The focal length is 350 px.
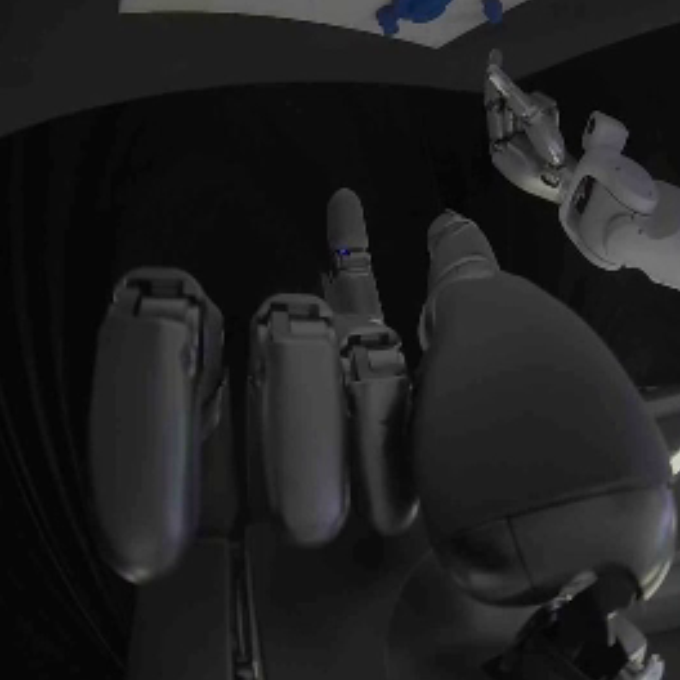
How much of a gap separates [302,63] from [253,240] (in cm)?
47.4

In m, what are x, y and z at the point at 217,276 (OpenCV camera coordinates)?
(-0.286, -0.109, 0.783)

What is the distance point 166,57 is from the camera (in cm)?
24.6

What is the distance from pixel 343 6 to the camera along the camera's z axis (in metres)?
0.25

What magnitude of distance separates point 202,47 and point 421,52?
11.87 inches

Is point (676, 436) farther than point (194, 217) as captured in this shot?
Yes

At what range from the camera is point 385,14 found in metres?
0.26

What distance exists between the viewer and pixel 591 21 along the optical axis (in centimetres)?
34.6

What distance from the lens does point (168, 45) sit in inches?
9.11

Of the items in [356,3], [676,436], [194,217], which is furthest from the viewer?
[676,436]

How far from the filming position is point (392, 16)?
0.26m

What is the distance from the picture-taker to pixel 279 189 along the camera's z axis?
2.536ft

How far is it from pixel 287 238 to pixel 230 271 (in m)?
0.15

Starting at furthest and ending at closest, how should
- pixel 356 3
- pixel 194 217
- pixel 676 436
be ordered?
pixel 676 436 > pixel 194 217 > pixel 356 3

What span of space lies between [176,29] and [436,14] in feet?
0.76

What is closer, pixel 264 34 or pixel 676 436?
pixel 264 34

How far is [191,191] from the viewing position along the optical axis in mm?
725

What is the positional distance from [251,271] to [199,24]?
59.5 centimetres

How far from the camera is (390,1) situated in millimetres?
253

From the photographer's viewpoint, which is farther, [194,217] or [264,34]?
[194,217]

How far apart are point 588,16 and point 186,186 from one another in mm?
826

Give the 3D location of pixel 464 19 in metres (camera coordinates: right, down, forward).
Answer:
(0.133, -0.300, 0.310)

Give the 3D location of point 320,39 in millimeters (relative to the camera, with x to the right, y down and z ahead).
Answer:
(-32, -247, 307)
